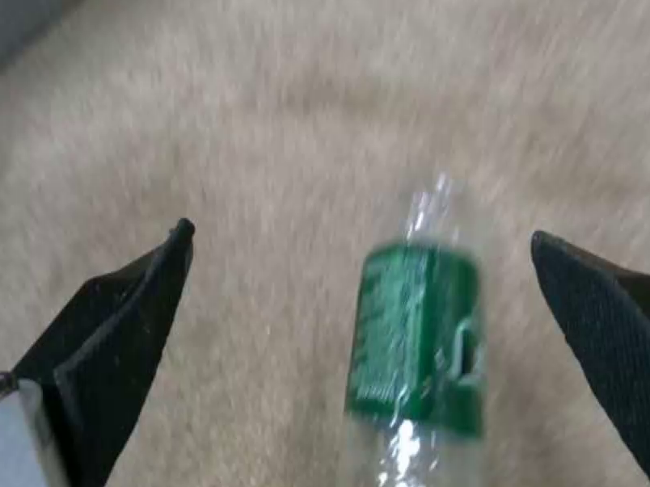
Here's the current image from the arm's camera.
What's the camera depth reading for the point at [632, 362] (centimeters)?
Around 8 centimetres

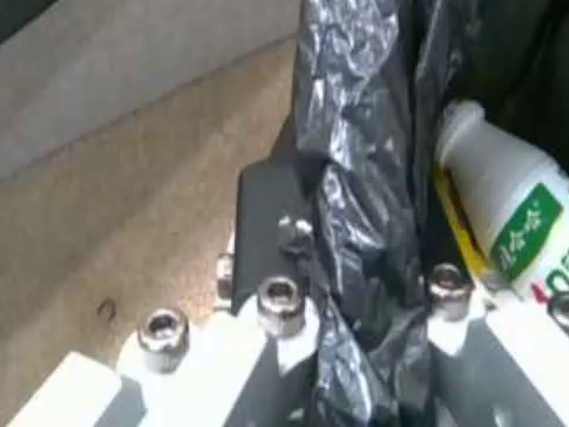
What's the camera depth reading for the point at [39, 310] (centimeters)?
Around 48 centimetres

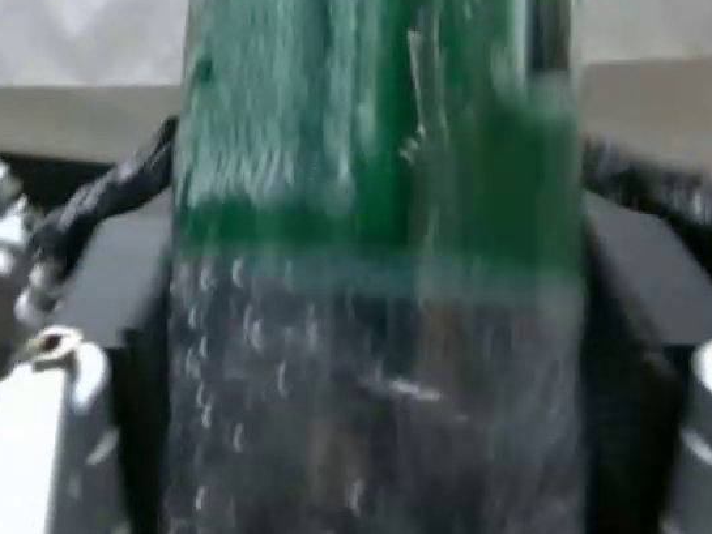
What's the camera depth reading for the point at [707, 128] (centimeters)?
Around 24 centimetres

